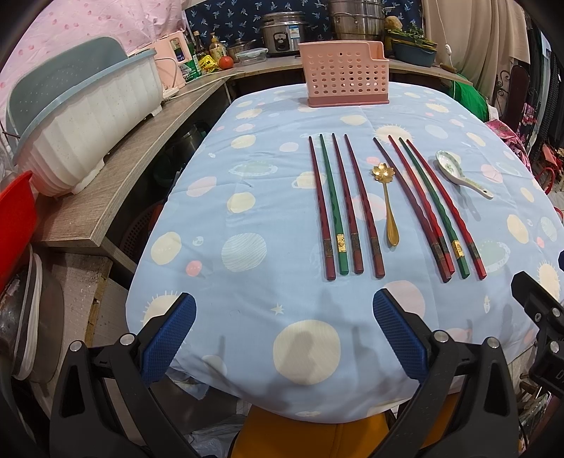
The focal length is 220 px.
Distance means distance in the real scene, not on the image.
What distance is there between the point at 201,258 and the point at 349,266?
14.9 cm

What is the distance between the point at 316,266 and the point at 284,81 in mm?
864

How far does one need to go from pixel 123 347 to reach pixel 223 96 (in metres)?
0.880

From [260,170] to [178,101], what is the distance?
0.398 metres

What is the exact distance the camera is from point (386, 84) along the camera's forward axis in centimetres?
35.2

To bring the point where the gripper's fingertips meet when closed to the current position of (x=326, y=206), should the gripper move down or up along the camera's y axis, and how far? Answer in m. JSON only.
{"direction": "up", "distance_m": 0.058}

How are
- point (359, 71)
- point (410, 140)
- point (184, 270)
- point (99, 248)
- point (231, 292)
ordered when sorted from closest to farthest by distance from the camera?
point (231, 292) < point (184, 270) < point (99, 248) < point (410, 140) < point (359, 71)

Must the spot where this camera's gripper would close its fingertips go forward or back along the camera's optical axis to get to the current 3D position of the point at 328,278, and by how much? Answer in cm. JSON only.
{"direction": "forward", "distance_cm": 4.8}

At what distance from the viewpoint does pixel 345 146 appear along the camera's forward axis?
0.971ft

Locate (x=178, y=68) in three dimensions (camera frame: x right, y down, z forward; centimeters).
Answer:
(-39.7, -60.8, 58.6)

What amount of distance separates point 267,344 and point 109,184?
31.0cm

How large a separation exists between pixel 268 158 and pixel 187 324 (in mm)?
261

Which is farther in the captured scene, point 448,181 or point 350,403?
point 448,181

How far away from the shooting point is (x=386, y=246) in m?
0.186

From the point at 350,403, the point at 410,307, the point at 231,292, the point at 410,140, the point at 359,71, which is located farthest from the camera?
the point at 359,71

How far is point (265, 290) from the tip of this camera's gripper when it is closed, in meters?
0.059

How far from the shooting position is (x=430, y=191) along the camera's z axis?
21.3cm

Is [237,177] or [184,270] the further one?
[237,177]

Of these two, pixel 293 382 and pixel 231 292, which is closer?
pixel 293 382

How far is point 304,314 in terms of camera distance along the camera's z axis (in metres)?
0.165

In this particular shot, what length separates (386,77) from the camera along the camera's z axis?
340 mm

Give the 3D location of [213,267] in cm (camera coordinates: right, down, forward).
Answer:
(-7.0, 3.9, 20.8)

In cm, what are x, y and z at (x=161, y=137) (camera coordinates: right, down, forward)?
(-20.9, -15.8, 31.0)

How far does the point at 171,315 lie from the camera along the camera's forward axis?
0.085 m

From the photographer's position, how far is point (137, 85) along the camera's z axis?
1.046ft

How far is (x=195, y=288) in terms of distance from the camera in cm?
19.6

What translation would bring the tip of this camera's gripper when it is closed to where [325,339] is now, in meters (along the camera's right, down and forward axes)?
(0.033, 0.051, 0.018)
